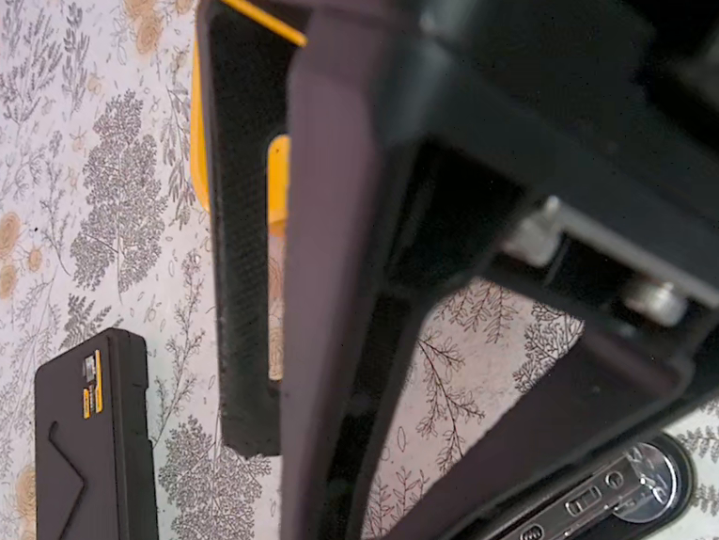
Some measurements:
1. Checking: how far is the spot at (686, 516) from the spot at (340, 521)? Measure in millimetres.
201mm
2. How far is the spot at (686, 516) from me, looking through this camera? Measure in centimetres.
22.4cm
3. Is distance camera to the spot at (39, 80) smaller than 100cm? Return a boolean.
true
